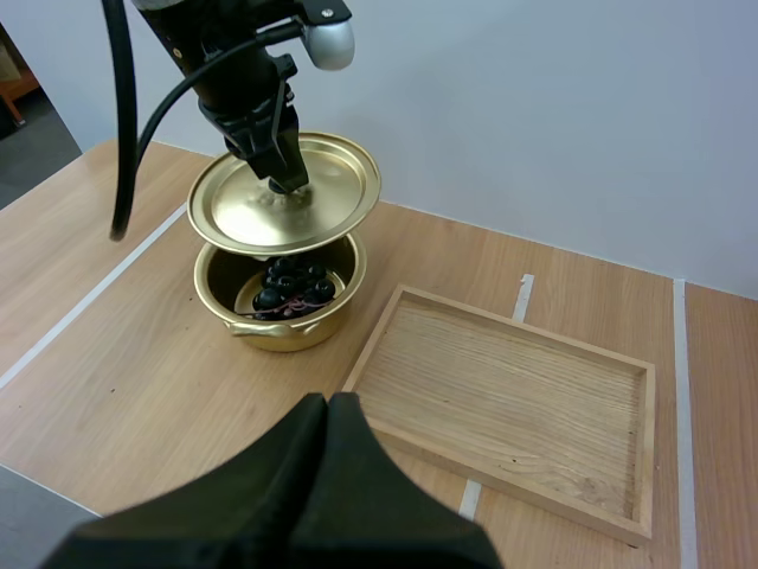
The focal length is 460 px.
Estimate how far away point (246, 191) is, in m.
0.415
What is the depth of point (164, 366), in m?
0.454
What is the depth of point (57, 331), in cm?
48.1
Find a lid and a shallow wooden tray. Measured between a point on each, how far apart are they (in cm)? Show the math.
Lid: at (235, 212), depth ≈ 40.1 cm
Shallow wooden tray: at (538, 414), depth ≈ 41.6 cm
Offset in the image plane ≈ 32.4 cm
Depth offset = 41.6 - 40.1 = 1.5 cm
Straight-line distance = sqrt(offset in the image plane^2 + depth offset^2) = sqrt(32.4^2 + 1.5^2) = 32.4 cm
